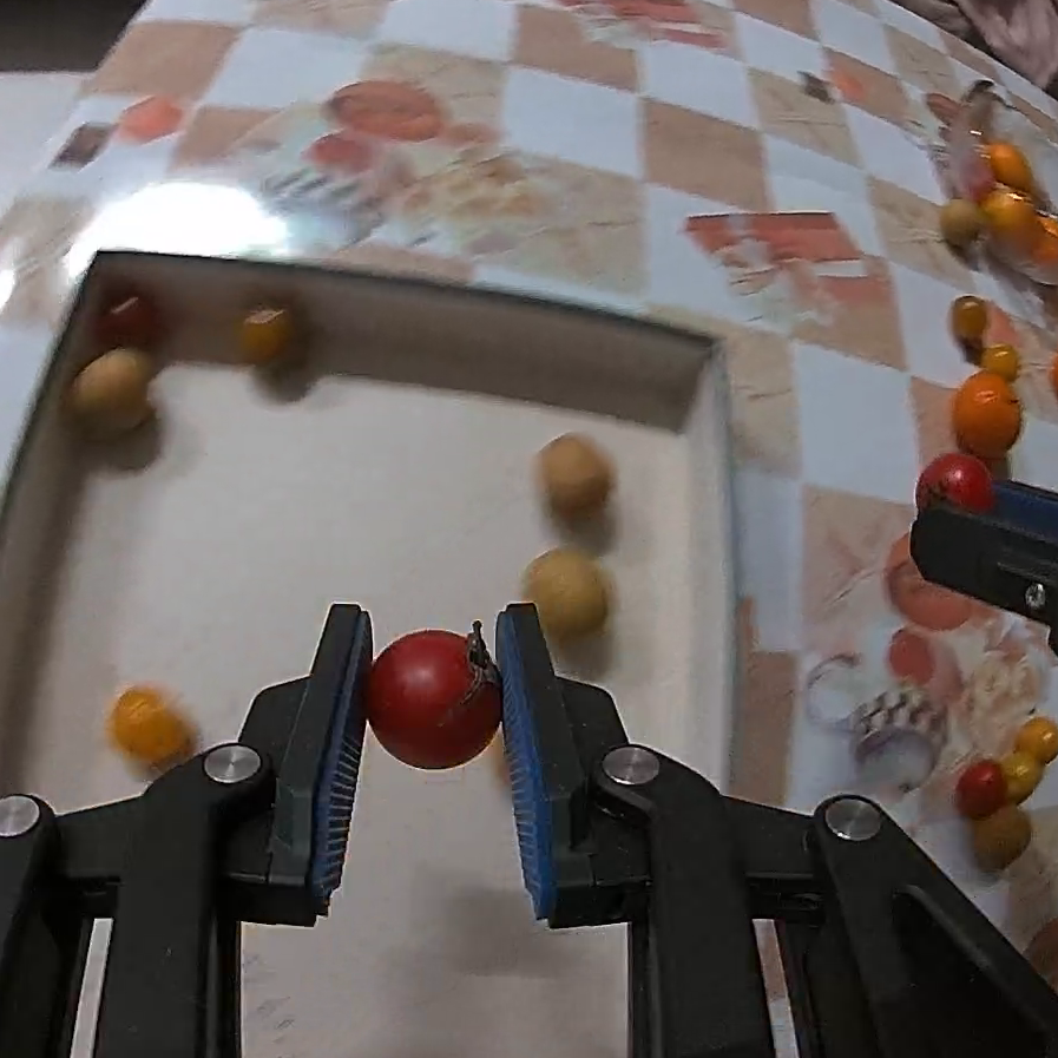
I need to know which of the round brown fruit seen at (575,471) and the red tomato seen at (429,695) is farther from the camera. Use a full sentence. Ranking the round brown fruit seen at (575,471) and the red tomato seen at (429,695) by depth, the farther comes out as the round brown fruit.
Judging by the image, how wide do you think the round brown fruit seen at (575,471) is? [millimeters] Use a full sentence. To grasp the round brown fruit seen at (575,471), the gripper must open about 22 mm.
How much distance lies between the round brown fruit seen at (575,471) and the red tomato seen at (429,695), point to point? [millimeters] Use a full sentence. The Euclidean distance from the round brown fruit seen at (575,471) to the red tomato seen at (429,695) measures 116 mm.
